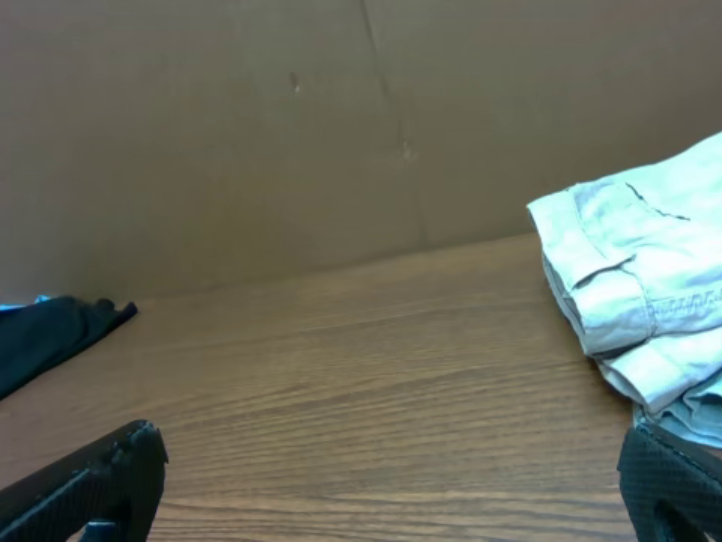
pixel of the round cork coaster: round cork coaster not found
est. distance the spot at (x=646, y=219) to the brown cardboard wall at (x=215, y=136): 50 centimeters
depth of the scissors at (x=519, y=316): no scissors in view
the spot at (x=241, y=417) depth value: 44 centimeters
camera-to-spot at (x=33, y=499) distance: 7 centimeters
